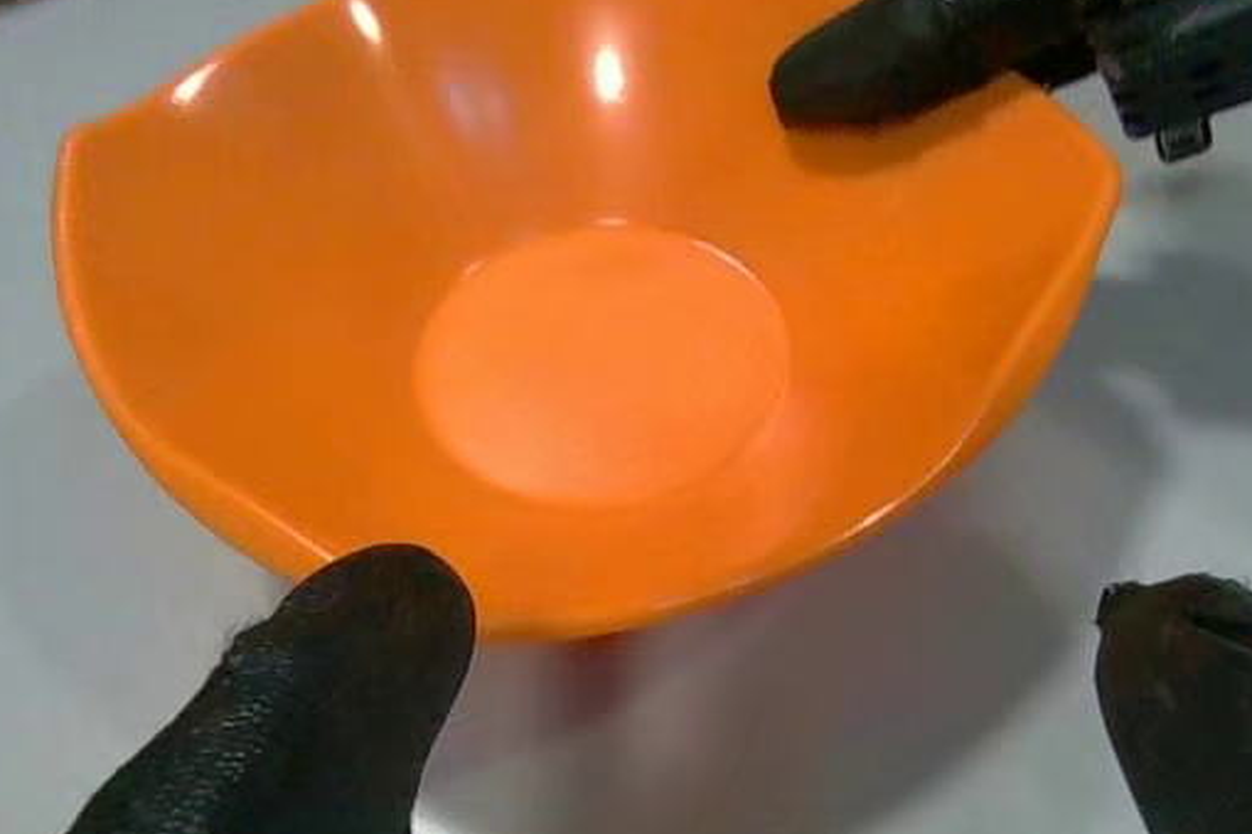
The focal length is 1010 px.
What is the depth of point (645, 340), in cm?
24.4
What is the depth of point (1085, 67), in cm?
20.1
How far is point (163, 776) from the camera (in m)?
0.06
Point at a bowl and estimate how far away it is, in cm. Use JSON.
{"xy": [591, 296], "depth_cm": 25.3}
